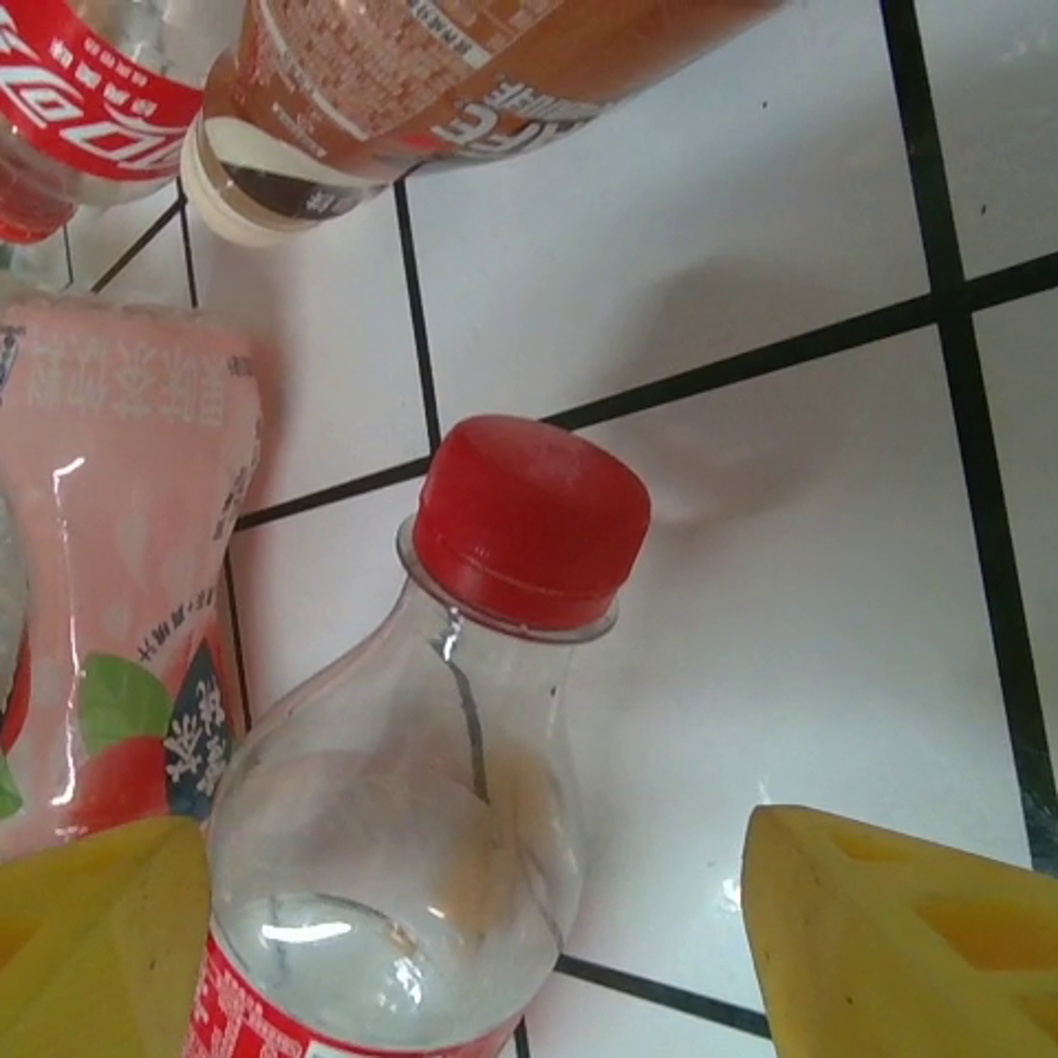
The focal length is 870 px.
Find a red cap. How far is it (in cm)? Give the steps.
Pixel: (534, 519)
Edges: (426, 483), (631, 565)
Apparent span = sqrt((631 - 426)^2 + (565 - 483)^2) = 221 px
Actual span ≈ 2.8 cm
Depth = focal length * actual span / apparent span = 870 * 2.8 / 221 = 11.0 cm
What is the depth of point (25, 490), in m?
0.194
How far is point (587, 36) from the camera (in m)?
0.099
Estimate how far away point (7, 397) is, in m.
0.187
